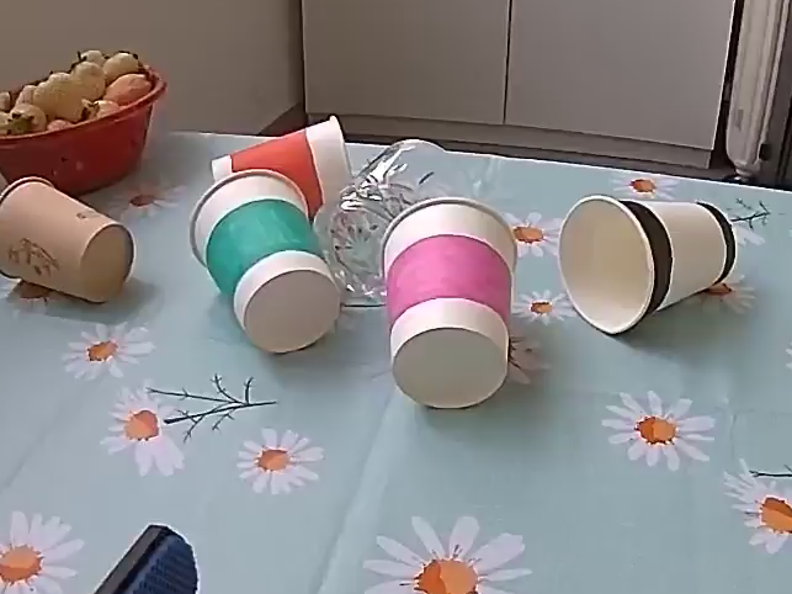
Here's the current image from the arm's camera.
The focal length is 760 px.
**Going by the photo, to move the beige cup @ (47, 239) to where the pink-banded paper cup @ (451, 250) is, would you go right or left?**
right

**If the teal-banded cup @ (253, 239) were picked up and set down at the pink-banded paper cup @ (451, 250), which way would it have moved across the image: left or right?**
right

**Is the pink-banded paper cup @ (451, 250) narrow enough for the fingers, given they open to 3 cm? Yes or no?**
no

